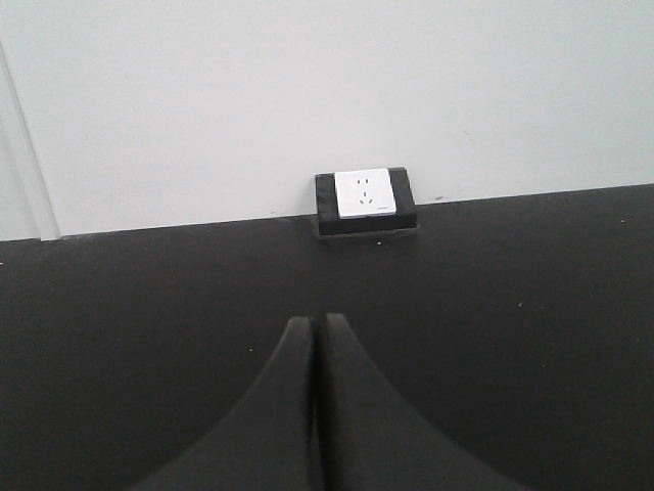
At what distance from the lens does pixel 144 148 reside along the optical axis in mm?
788

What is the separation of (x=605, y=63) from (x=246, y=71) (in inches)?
21.21

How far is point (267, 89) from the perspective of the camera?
75.9 centimetres

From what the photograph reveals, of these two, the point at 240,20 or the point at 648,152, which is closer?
the point at 240,20

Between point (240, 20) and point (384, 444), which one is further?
point (240, 20)

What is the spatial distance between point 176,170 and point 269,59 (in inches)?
9.02

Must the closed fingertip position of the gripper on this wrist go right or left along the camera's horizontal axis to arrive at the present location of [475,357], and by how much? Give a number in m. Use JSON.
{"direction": "right", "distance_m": 0.153}

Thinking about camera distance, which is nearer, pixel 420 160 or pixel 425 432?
pixel 425 432

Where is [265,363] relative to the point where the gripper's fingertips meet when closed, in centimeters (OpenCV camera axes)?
(-5.0, 11.1, 37.8)

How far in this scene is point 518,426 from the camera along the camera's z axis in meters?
0.402

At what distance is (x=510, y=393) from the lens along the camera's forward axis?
434mm

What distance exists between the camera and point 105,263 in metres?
0.731

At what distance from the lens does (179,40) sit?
725mm

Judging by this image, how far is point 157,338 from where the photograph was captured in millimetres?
551

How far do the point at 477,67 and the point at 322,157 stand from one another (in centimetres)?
27.0

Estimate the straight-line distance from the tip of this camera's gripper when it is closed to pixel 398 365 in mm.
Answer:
382

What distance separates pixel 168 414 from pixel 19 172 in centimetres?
53.9

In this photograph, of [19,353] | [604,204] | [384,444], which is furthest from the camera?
[604,204]

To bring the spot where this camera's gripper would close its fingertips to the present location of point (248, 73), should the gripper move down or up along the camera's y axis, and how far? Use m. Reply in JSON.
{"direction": "up", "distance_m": 0.252}

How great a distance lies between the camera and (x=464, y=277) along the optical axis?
0.616 meters

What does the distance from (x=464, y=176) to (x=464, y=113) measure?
0.345 feet

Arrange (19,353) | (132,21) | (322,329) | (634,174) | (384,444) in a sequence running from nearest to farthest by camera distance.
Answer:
(384,444) → (322,329) → (19,353) → (132,21) → (634,174)

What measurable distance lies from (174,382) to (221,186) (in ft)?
1.304

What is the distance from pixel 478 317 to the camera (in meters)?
0.537

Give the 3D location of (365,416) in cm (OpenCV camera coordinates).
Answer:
(0.7, 2.9, 7.4)

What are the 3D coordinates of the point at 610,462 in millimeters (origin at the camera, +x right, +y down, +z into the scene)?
(214, 174, 363)

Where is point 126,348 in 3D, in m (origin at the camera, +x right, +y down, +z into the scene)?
(-0.202, 0.135, 0.540)
